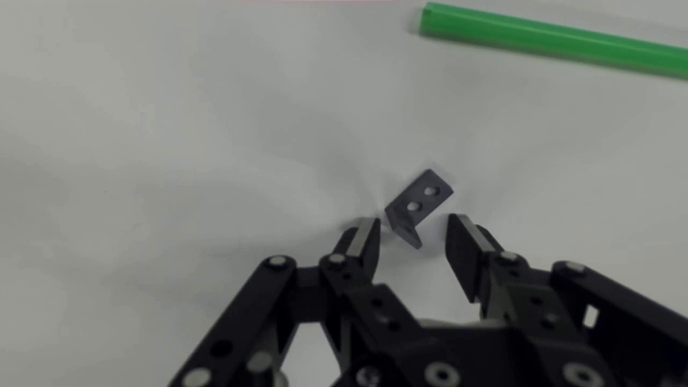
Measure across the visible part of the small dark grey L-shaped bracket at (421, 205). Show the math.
Actual size ~ 3.0 cm
Edges: (396, 234), (444, 180)
Apparent size = sqrt((444 - 396)**2 + (234 - 180)**2) = 72 px
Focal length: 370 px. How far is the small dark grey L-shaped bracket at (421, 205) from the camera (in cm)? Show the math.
Depth = focal length * actual size / apparent size = 370 * 3.0 / 72 = 15.4 cm
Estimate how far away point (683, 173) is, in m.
0.17
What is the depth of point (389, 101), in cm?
13.9
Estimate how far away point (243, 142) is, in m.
0.14
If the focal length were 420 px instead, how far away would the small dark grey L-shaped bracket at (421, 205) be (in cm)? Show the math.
Depth = focal length * actual size / apparent size = 420 * 3.0 / 72 = 17.5 cm
